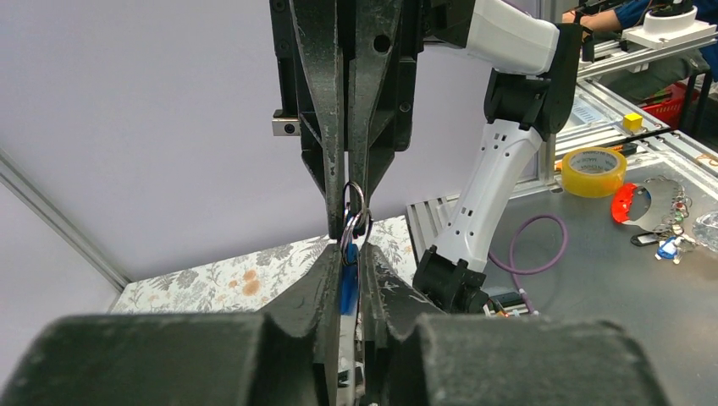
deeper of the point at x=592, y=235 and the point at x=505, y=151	The point at x=592, y=235.
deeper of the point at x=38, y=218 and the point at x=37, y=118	The point at x=38, y=218.
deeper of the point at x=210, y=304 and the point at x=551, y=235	The point at x=210, y=304.
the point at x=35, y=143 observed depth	0.678 m.
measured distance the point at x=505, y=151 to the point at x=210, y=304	0.638 m.
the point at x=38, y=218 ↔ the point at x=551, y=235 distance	1.016 m.
